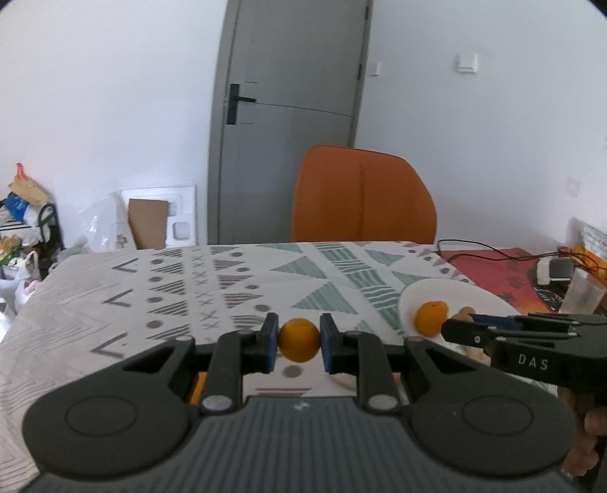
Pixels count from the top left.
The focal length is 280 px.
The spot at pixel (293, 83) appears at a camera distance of 1.41 m.
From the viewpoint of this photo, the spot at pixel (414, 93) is 1.13 m away.
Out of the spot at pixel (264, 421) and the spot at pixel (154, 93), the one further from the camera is the spot at pixel (154, 93).
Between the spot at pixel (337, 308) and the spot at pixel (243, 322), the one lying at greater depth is the spot at pixel (337, 308).
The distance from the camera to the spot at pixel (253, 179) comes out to 1.59 m.
